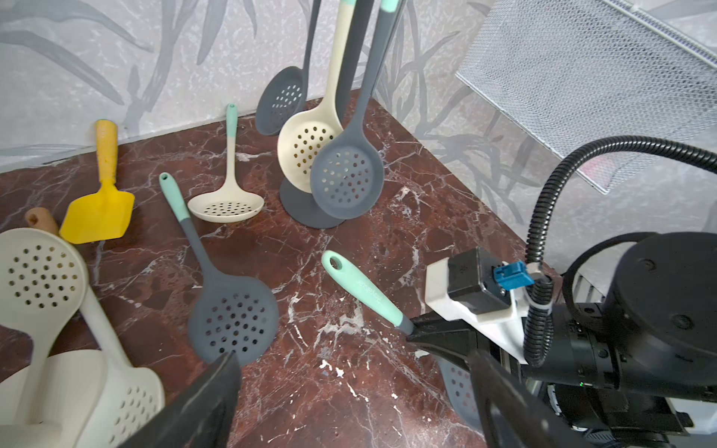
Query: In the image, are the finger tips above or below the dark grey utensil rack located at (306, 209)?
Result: below
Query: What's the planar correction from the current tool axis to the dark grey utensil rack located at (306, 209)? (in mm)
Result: 92 millimeters to the left; 99 millimeters down
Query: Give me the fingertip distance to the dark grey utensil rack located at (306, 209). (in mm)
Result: about 381 millimeters
